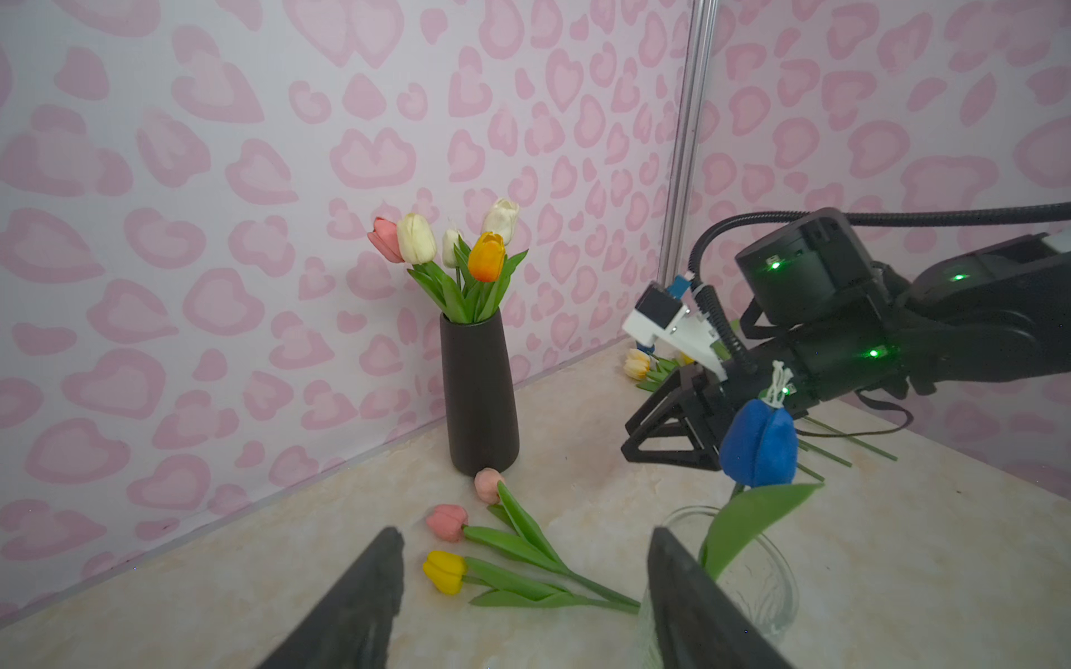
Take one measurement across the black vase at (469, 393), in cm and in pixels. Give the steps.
Real span ≈ 8.4 cm
Edges: (445, 396), (512, 390)
Apparent span = √((512 - 445)² + (396 - 390)²) = 67 px
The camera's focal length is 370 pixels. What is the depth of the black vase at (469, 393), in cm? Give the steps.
Depth = focal length · real span / apparent span = 370 · 8.4 / 67 = 46.4 cm
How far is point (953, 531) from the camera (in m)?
0.416
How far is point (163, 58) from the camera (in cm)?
33.6
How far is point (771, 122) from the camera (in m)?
0.638
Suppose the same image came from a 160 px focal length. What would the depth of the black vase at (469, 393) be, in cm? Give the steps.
Depth = focal length · real span / apparent span = 160 · 8.4 / 67 = 20.1 cm
